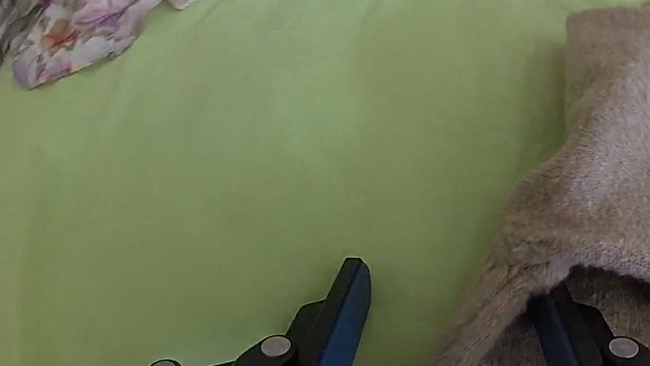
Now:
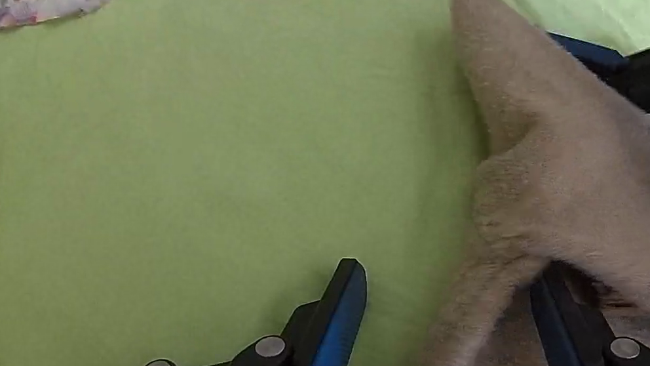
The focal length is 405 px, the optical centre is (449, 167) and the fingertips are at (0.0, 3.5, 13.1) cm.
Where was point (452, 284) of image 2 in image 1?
[472, 284]
